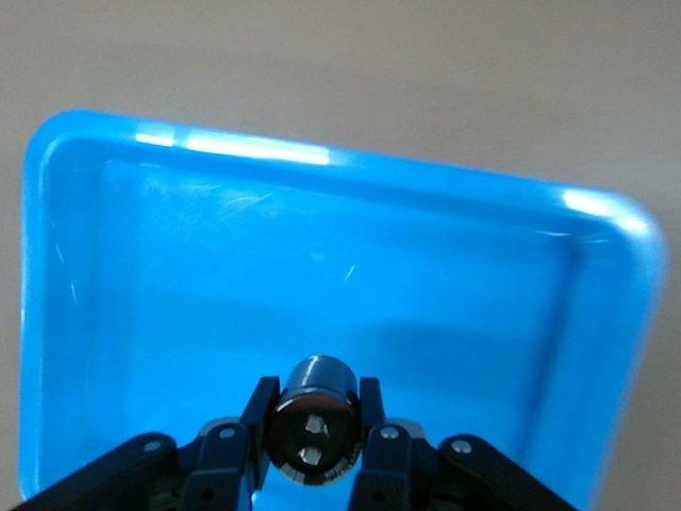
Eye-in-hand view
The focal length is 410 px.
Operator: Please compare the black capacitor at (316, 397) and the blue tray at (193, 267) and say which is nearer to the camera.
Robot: Closer: the black capacitor
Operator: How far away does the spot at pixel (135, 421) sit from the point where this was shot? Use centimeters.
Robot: The camera is 27.1cm from the spot at pixel (135, 421).
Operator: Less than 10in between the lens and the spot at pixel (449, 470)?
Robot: Yes.
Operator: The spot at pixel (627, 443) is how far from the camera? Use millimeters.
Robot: Roughly 238mm from the viewpoint.
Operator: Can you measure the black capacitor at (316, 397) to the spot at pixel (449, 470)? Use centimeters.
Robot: About 4.6cm.
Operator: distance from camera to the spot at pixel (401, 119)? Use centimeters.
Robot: 22.4cm or so.
